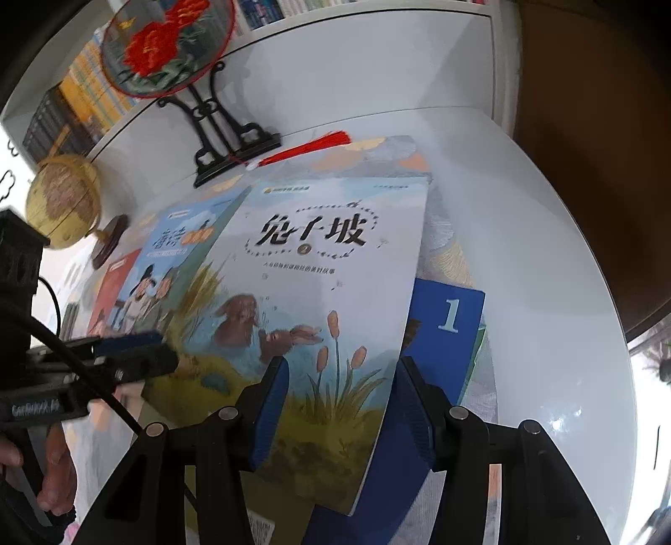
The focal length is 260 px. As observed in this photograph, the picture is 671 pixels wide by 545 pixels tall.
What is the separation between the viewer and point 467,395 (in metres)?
0.124

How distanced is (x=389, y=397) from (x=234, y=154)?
0.397 metres

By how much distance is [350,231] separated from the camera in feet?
0.550

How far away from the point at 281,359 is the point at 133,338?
0.315 ft

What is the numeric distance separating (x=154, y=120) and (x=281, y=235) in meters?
0.384

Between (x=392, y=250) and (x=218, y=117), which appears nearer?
(x=392, y=250)

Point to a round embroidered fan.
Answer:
[167,45]

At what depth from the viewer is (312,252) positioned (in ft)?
0.548

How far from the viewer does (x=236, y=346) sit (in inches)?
5.69

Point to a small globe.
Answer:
(63,201)

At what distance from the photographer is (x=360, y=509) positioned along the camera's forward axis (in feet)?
0.302

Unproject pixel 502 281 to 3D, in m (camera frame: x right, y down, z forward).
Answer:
(0.113, -0.011, 0.153)

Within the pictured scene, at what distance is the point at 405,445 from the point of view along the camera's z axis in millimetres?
102

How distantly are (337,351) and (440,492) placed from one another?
9.8 centimetres

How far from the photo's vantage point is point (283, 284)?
0.522ft

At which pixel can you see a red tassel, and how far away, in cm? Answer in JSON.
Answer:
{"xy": [310, 144], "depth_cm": 29.9}

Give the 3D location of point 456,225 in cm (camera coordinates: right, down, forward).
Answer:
(9.2, -5.5, 18.3)

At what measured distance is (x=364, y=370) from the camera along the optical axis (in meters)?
0.120

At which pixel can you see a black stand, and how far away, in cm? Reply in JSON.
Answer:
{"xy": [228, 138], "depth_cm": 32.0}

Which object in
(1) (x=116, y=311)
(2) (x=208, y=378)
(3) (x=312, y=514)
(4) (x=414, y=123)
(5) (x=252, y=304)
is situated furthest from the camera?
(4) (x=414, y=123)
